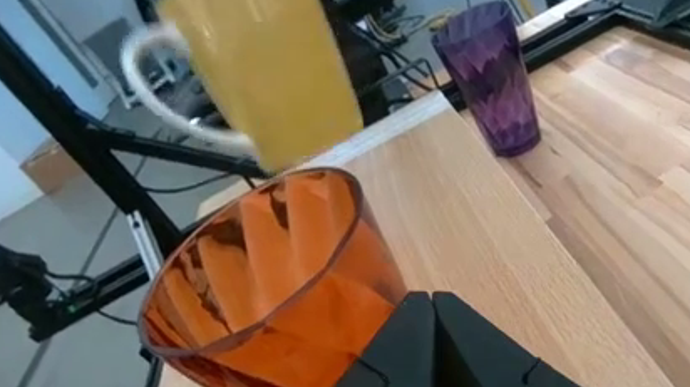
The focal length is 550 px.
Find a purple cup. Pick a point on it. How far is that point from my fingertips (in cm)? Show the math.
Where the fingertips would meet: pixel (437, 312), depth ≈ 10.9 cm
Purple cup: pixel (478, 46), depth ≈ 56.7 cm
Forward = object depth - fingertip depth = 56.7 - 10.9 = 45.8 cm
Right of the fingertips ≈ 8.7 cm
Down from the fingertips ≈ -20.0 cm
Distance = sqrt(forward^2 + right^2 + down^2) = sqrt(45.8^2 + 8.7^2 + (-20.0)^2) = 50.7 cm
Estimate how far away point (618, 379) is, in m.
0.212
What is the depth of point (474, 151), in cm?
39.8
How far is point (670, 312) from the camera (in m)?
0.393
